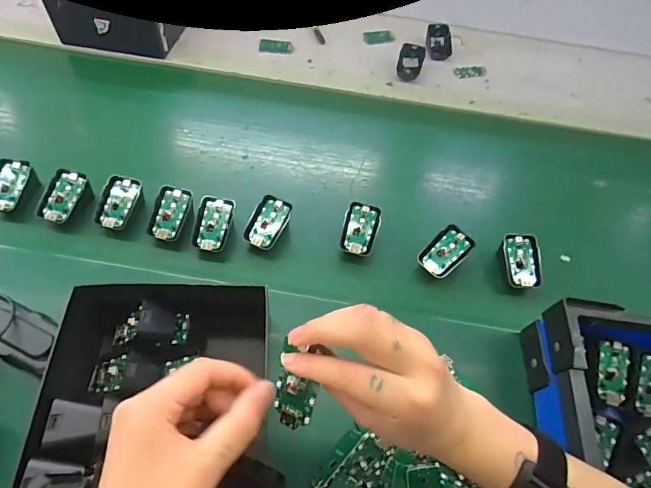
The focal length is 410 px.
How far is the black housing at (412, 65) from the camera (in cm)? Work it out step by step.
Endpoints: (415, 44), (404, 81)
True size: about 7.1 cm
Apparent size = sqrt((415 - 404)^2 + (81 - 44)^2) = 39 px
Distance = focal length * true size / apparent size = 410 * 7.1 / 39 = 74.6 cm
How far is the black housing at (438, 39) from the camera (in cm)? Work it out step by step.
Endpoints: (438, 23), (438, 61)
True size: about 7.4 cm
Apparent size = 61 - 23 = 38 px
Distance = focal length * true size / apparent size = 410 * 7.4 / 38 = 79.8 cm
